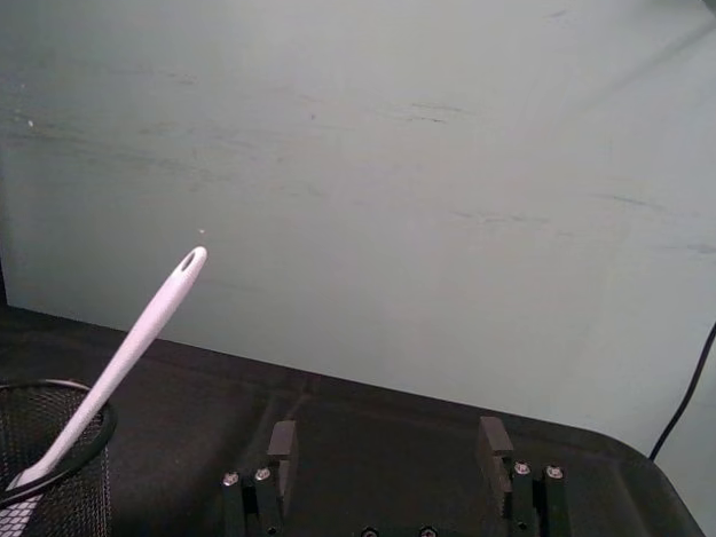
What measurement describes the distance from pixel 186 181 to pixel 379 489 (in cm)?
58.9

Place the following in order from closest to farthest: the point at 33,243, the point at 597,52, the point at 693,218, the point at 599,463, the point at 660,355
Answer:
the point at 599,463 → the point at 597,52 → the point at 693,218 → the point at 660,355 → the point at 33,243

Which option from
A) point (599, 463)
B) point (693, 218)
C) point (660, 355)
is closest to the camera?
point (599, 463)

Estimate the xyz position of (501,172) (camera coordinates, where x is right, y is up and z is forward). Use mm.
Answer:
(208, 140, 654)

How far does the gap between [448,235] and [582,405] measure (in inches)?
14.65

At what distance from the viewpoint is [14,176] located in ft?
2.58

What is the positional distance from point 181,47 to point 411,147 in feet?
1.25

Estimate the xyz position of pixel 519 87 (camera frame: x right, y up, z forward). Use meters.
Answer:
(0.221, 0.248, 0.615)

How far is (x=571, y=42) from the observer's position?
587 millimetres

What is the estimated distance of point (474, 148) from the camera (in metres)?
0.65

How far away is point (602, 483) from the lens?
36.6 cm

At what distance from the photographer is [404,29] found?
61.8cm

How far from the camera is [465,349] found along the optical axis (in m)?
0.75

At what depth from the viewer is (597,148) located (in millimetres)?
623

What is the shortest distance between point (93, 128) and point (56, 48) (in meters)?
0.13

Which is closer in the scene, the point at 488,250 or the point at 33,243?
the point at 488,250

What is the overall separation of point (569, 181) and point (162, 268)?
0.68m

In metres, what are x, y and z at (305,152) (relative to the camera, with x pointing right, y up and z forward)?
(-0.081, 0.178, 0.693)

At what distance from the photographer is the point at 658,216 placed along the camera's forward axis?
0.64 meters

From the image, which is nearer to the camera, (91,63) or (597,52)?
(597,52)

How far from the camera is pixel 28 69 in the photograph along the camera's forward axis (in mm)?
726

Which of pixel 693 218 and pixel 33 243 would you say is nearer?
pixel 693 218

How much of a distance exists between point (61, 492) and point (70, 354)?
0.949 feet
